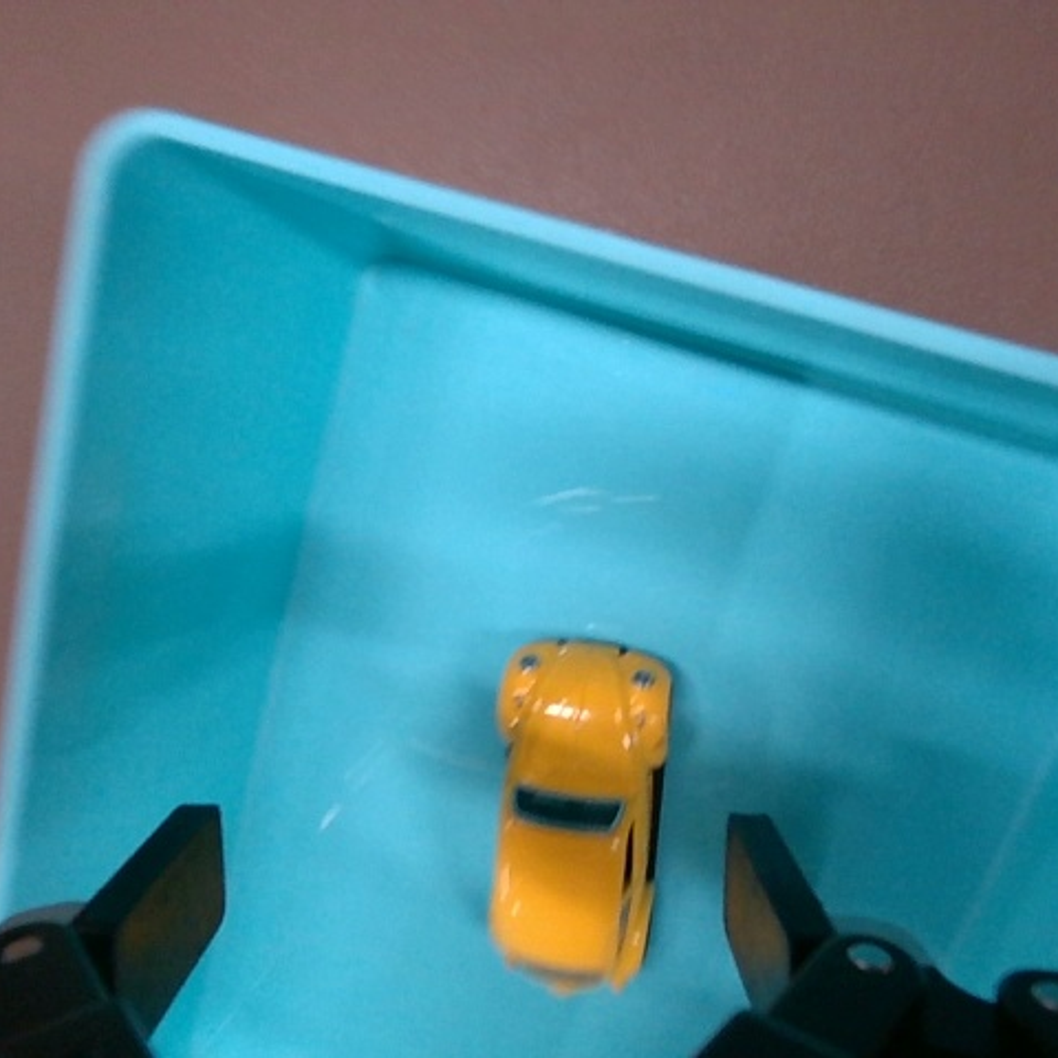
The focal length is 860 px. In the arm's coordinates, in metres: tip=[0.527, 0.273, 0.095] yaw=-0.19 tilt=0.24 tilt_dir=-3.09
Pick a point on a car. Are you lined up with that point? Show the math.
Car: pixel (583, 706)
Going straight down, the gripper lands at: (547, 736)
Error right in the image ≈ 0.009 m
Error up in the image ≈ 0.008 m
Image right, in the arm's axes = (cos(yaw), sin(yaw)) = (cos(-0.19), sin(-0.19)) = (0.982, -0.189)
Image up, in the arm's axes = (-sin(yaw), cos(yaw)) = (0.189, 0.982)
Move = error right · image right + error up · image up = 0.009 · (0.982, -0.189) + 0.008 · (0.189, 0.982) = (0.010, 0.006) m
New position = tip + move = (0.527, 0.273) + (0.010, 0.006) = (0.537, 0.279) m
Length of the move = √(0.010² + 0.006²) = 0.012 m
Lined up (within 0.02 m)? 0.012 < 0.02, so yes
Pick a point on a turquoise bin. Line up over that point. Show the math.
Turquoise bin: pixel (382, 430)
Going straight down, the gripper lands at: (547, 736)
Error right in the image ≈ -0.054 m
Error up in the image ≈ 0.081 m
Image right, in the arm's axes = (cos(yaw), sin(yaw)) = (cos(-0.19), sin(-0.19)) = (0.982, -0.189)
Image up, in the arm's axes = (-sin(yaw), cos(yaw)) = (0.189, 0.982)
Move = error right · image right + error up · image up = -0.054 · (0.982, -0.189) + 0.081 · (0.189, 0.982) = (-0.038, 0.090) m
New position = tip + move = (0.527, 0.273) + (-0.038, 0.090) = (0.489, 0.363) m
Length of the move = √((-0.038)² + 0.090²) = 0.098 m
Lined up to begin with (within 0.02 m)? 0.098 ≥ 0.02, so no
